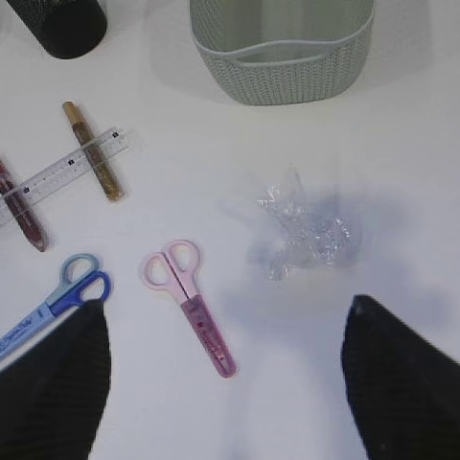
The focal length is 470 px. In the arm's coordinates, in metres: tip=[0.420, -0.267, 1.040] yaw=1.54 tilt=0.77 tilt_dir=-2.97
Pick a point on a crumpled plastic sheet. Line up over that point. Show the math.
Crumpled plastic sheet: at (308, 235)
Where the gripper would land: (283, 347)
Gap right in the image ≈ 0.025 m
Gap up in the image ≈ 0.091 m
Image right, in the arm's axes = (cos(yaw), sin(yaw)) = (cos(1.54), sin(1.54)) = (0.031, 1.000)
Image up, in the arm's axes = (-sin(yaw), cos(yaw)) = (-1.000, 0.031)
Move = gap right × image right + gap up × image up = 0.025 × (0.031, 1.000) + 0.091 × (-1.000, 0.031) = (-0.090, 0.028) m
Target = tip + move = (0.420, -0.267) + (-0.090, 0.028) = (0.330, -0.239) m
Length of the move = √((-0.090)² + 0.028²) = 0.094 m
Lined up before the move (within 0.02 m)? 0.094 ≥ 0.02, so no
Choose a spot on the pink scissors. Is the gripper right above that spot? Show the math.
Pink scissors: at (193, 303)
Where the gripper would land: (283, 347)
Gap right in the image ≈ -0.072 m
Gap up in the image ≈ 0.037 m
Image right, in the arm's axes = (cos(yaw), sin(yaw)) = (cos(1.54), sin(1.54)) = (0.031, 1.000)
Image up, in the arm's axes = (-sin(yaw), cos(yaw)) = (-1.000, 0.031)
Move = gap right × image right + gap up × image up = -0.072 × (0.031, 1.000) + 0.037 × (-1.000, 0.031) = (-0.039, -0.071) m
Target = tip + move = (0.420, -0.267) + (-0.039, -0.071) = (0.381, -0.338) m
Length of the move = √((-0.039)² + (-0.071)²) = 0.081 m
Lined up (within 0.02 m)? 0.081 ≥ 0.02, so no
